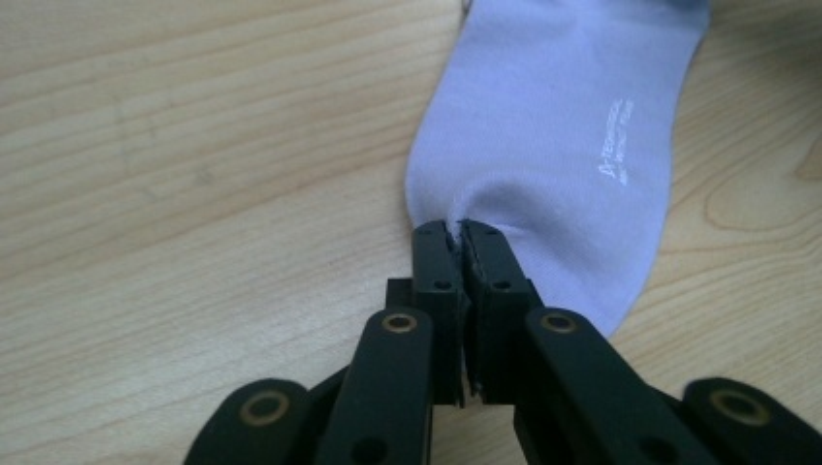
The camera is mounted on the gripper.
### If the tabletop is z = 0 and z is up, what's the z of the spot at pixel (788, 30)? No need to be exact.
0 inches

